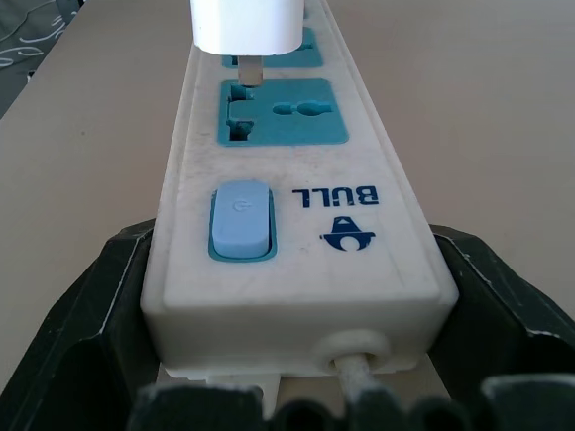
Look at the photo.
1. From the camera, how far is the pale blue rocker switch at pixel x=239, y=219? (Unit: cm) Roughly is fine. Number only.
7
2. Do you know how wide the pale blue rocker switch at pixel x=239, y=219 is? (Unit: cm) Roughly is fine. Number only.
1
